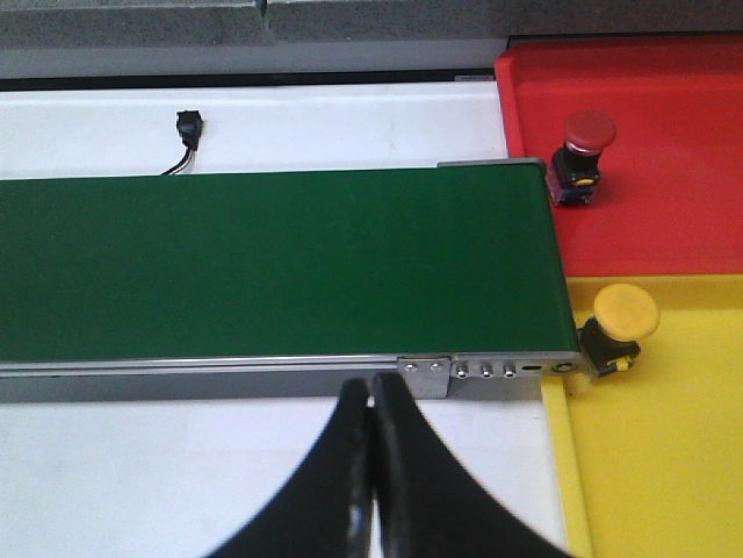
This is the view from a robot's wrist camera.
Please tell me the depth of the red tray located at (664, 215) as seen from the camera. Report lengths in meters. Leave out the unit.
0.471

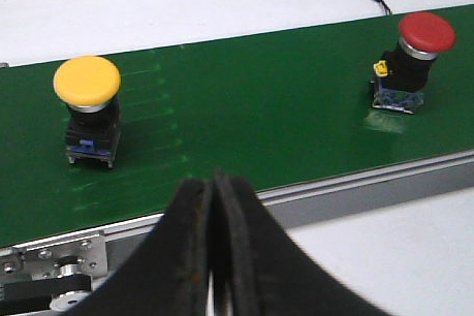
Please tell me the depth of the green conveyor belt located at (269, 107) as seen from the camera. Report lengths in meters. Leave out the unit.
0.387

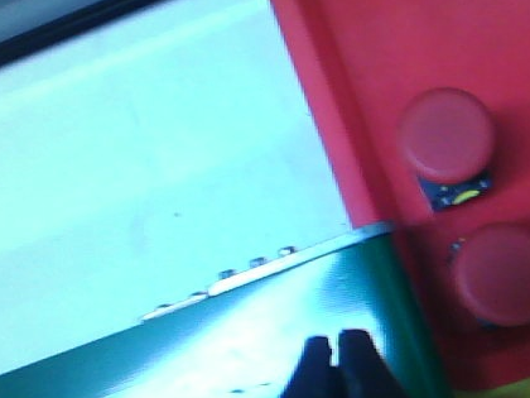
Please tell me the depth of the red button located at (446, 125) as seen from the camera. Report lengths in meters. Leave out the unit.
0.240

